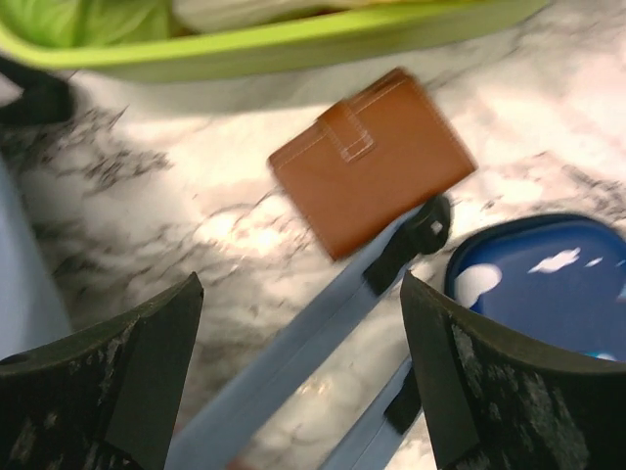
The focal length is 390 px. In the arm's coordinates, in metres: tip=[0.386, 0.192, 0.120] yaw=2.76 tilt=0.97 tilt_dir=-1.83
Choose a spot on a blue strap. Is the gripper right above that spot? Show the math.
Blue strap: pixel (257, 399)
Going straight down, the gripper lands at: (325, 282)
Offset right in the picture: about -0.033 m
Offset up in the picture: about -0.057 m
Picture right, in the arm's axes = (cos(yaw), sin(yaw)) = (cos(2.76), sin(2.76)) = (-0.928, 0.372)
Picture up, in the arm's axes = (-sin(yaw), cos(yaw)) = (-0.372, -0.928)
Move = offset right * picture right + offset up * picture up = -0.033 * (-0.928, 0.372) + (-0.057) * (-0.372, -0.928) = (0.052, 0.041) m
Goal = tip + move = (0.386, 0.192) + (0.052, 0.041) = (0.438, 0.233) m
Distance to move = sqrt(0.052^2 + 0.041^2) = 0.066 m
Lined up (within 0.02 m)? 0.066 >= 0.02, so no
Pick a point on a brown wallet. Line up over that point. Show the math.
Brown wallet: pixel (381, 152)
Going straight down, the gripper lands at: (325, 282)
Offset right in the picture: about 0.032 m
Offset up in the picture: about 0.076 m
Picture right, in the arm's axes = (cos(yaw), sin(yaw)) = (cos(2.76), sin(2.76)) = (-0.928, 0.372)
Picture up, in the arm's axes = (-sin(yaw), cos(yaw)) = (-0.372, -0.928)
Move = offset right * picture right + offset up * picture up = 0.032 * (-0.928, 0.372) + 0.076 * (-0.372, -0.928) = (-0.058, -0.059) m
Goal = tip + move = (0.386, 0.192) + (-0.058, -0.059) = (0.328, 0.133) m
Distance to move = sqrt((-0.058)^2 + (-0.059)^2) = 0.083 m
Lined up to begin with (within 0.02 m)? 0.083 >= 0.02, so no
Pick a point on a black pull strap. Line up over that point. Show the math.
Black pull strap: pixel (46, 100)
Going straight down, the gripper lands at: (325, 282)
Offset right in the picture: about -0.205 m
Offset up in the picture: about 0.131 m
Picture right, in the arm's axes = (cos(yaw), sin(yaw)) = (cos(2.76), sin(2.76)) = (-0.928, 0.372)
Picture up, in the arm's axes = (-sin(yaw), cos(yaw)) = (-0.372, -0.928)
Move = offset right * picture right + offset up * picture up = -0.205 * (-0.928, 0.372) + 0.131 * (-0.372, -0.928) = (0.142, -0.198) m
Goal = tip + move = (0.386, 0.192) + (0.142, -0.198) = (0.528, -0.006) m
Distance to move = sqrt(0.142^2 + (-0.198)^2) = 0.244 m
Lined up to begin with (within 0.02 m)? 0.244 >= 0.02, so no
